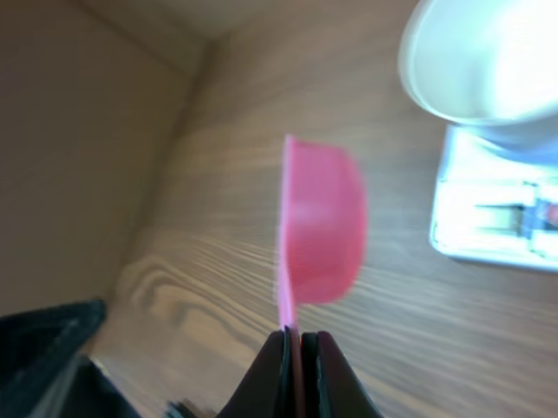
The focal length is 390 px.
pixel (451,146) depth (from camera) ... 33.2cm
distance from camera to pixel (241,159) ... 64.9cm
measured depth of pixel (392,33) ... 47.7cm
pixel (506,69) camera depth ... 30.0cm
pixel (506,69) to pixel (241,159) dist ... 42.9cm
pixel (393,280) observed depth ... 35.5cm
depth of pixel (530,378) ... 25.0cm
